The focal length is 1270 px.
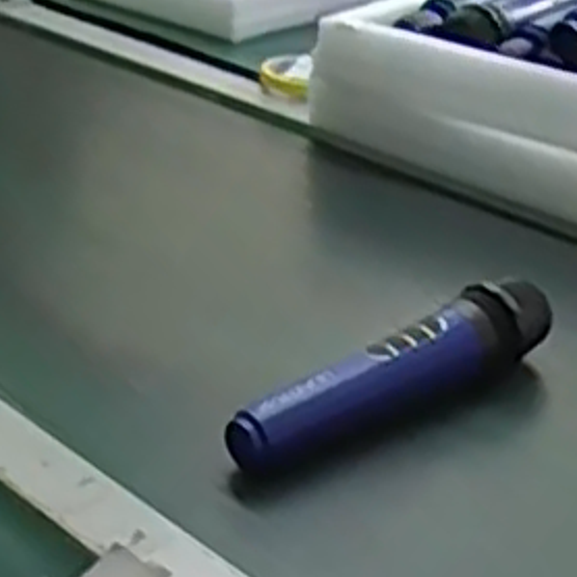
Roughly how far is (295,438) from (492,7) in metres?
0.50

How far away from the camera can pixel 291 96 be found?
1.11 metres

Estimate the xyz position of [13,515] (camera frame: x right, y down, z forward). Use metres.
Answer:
(-0.127, 0.105, 0.580)

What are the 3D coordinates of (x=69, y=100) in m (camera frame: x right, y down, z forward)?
(-0.231, -0.197, 1.369)

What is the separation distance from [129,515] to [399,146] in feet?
1.58

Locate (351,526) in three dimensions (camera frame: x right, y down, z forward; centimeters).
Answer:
(3.1, 11.7, 61.3)

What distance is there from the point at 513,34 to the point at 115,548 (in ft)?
1.94

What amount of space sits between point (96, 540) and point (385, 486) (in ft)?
0.50

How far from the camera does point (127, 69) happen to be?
54.10 inches

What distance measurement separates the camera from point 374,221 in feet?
3.42

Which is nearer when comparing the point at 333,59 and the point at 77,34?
the point at 333,59

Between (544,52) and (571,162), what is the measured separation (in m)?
0.12

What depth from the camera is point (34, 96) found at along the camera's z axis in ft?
4.63

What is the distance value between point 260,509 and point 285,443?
34mm

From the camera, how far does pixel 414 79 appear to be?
952 millimetres

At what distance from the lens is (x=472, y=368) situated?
0.66m

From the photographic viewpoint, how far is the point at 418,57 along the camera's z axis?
945mm

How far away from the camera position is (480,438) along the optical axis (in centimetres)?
66.3

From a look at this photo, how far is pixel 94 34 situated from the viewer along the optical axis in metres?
1.38
